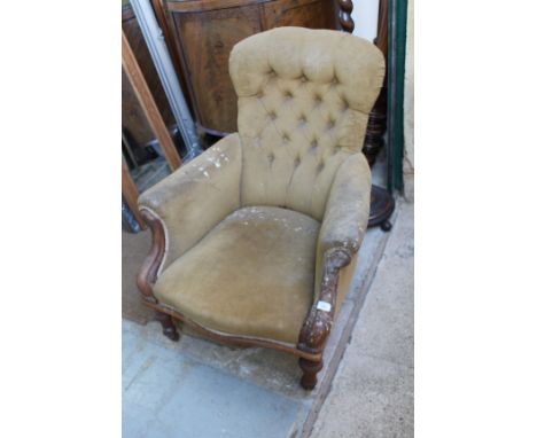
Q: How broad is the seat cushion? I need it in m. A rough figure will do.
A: 0.5 metres
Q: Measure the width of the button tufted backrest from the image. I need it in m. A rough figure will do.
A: 0.6 metres
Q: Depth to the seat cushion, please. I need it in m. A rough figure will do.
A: 1.6 metres
